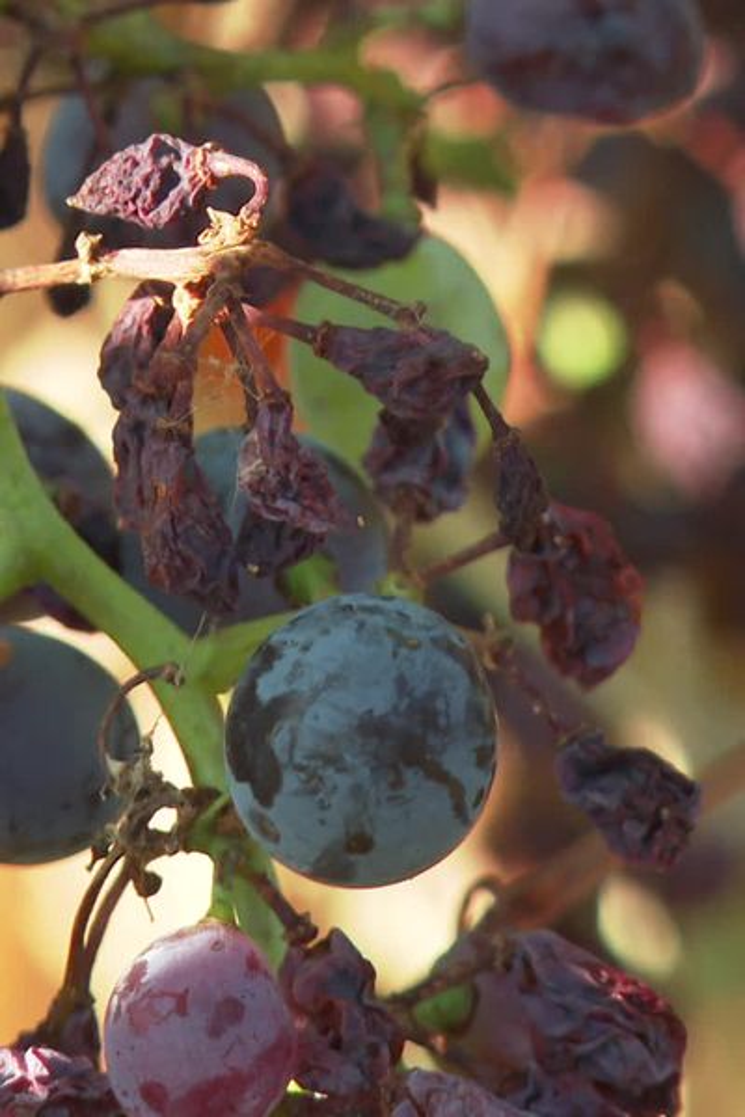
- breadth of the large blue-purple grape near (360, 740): 1.5cm.
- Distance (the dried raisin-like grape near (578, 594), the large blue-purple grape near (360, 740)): 2.5cm.
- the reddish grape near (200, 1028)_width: 1.0cm.
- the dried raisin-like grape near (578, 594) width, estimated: 0.8cm.
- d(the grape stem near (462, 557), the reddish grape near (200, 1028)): 3.4cm.
